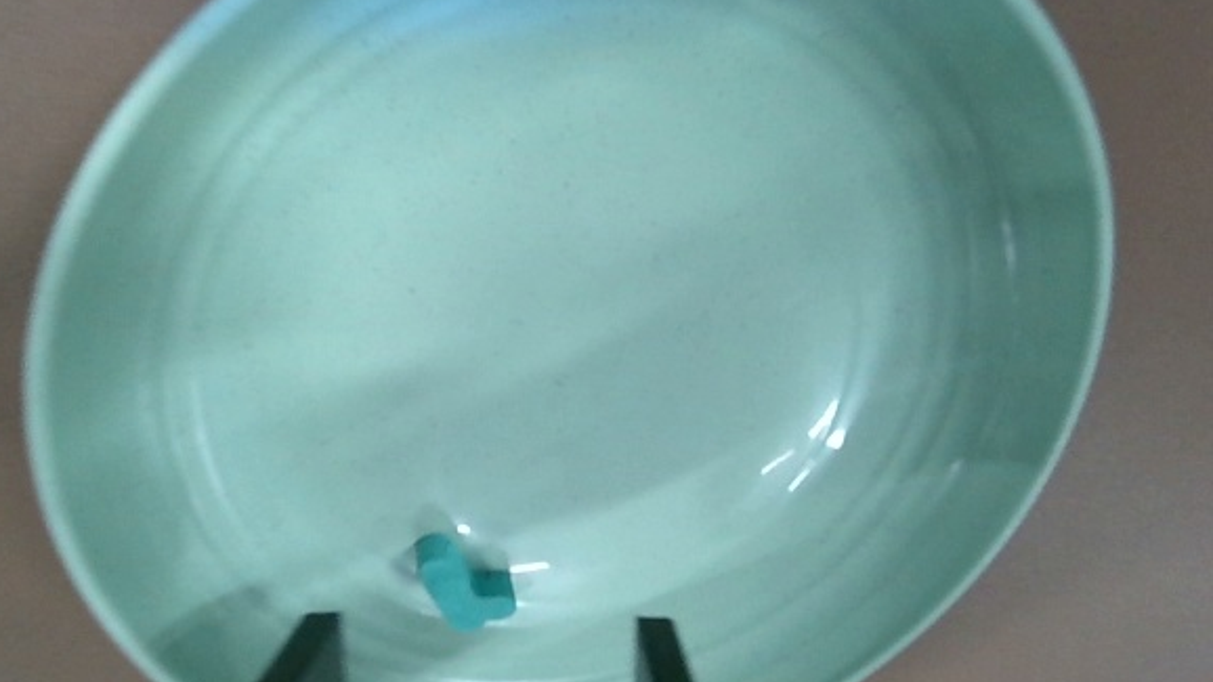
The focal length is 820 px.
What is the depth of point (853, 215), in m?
0.159
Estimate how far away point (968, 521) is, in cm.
18.7
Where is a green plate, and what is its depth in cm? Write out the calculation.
Position in the image: (563, 233)
Endpoints: (30, 327), (1102, 327)
Apparent size = 1102 − 30 = 1072 px
Physical size ≈ 18.9 cm
Depth = focal length × physical size / apparent size = 820 × 18.9 / 1072 = 14.5 cm
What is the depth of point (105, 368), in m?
0.133
